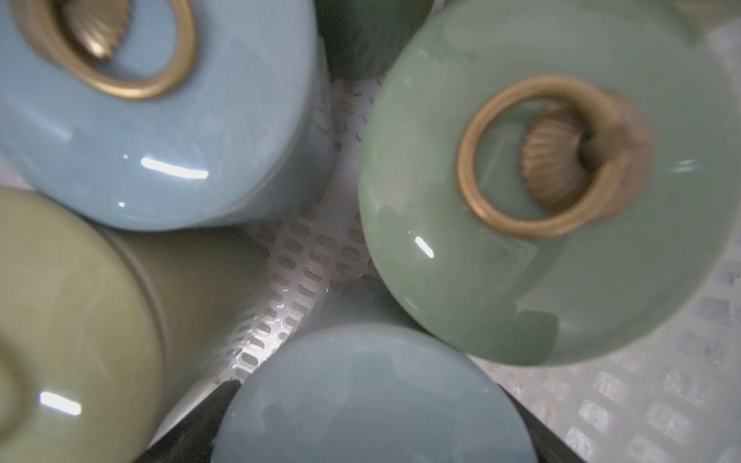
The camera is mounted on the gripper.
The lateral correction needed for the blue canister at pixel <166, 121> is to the left.
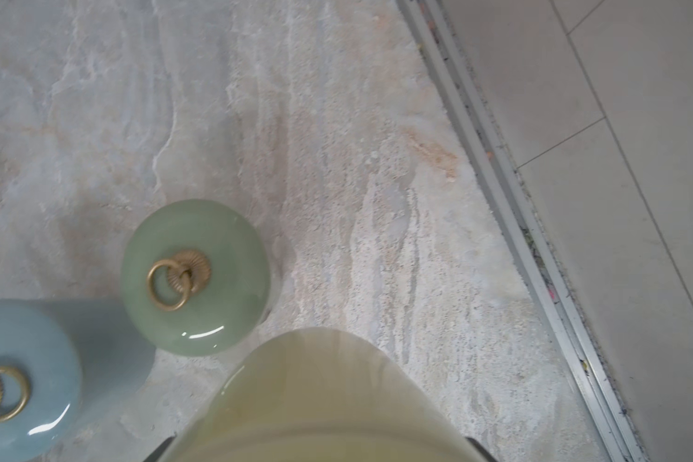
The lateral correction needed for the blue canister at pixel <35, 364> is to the left.
